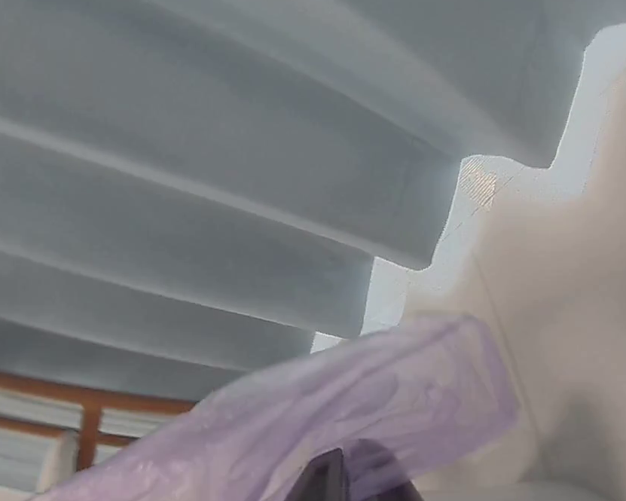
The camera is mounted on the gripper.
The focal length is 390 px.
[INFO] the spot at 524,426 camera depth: 0.339 m
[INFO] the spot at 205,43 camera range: 0.339 m
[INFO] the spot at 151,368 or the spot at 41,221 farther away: the spot at 151,368
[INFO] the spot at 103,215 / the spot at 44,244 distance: 0.079 m
